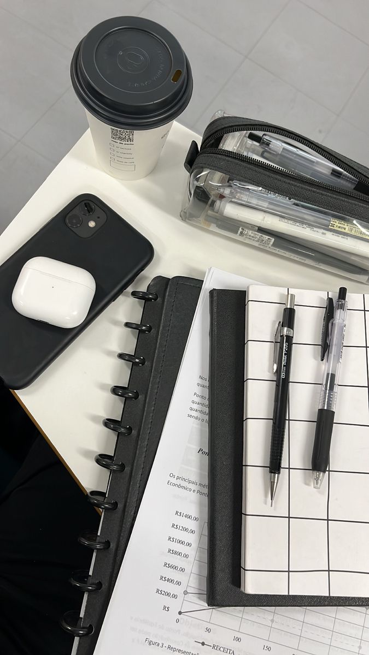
Say how far the white paper coffee cup at x=130, y=91 is from the black notebook cover at x=232, y=462. Use inches. About 10.4 inches
need width of the white paper coffee cup at x=130, y=91
Use inches. About 3.2 inches
Please, the length of the white paper coffee cup at x=130, y=91? Use inches. About 4.5 inches
Range to the black notebook cover at x=232, y=462? Use inches. About 19.6 inches
Ignore everything else; how wide is the white airpods case at x=54, y=292? Use inches. About 2.1 inches
